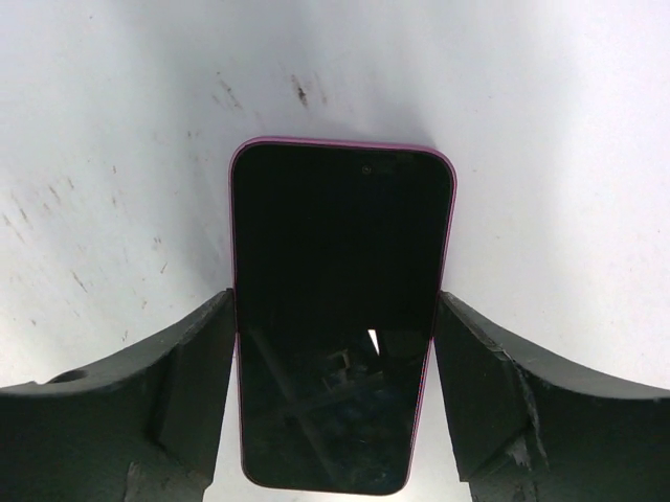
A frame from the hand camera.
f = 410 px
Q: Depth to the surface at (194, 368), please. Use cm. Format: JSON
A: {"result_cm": 10.2}
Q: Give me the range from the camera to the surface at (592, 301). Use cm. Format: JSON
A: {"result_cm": 15.0}
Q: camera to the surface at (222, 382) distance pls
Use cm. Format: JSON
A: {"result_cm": 12.7}
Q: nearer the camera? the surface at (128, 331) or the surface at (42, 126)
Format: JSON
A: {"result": "surface at (42, 126)"}
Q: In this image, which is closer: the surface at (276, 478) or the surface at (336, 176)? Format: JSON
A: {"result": "surface at (336, 176)"}
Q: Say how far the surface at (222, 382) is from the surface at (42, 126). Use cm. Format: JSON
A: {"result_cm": 10.1}
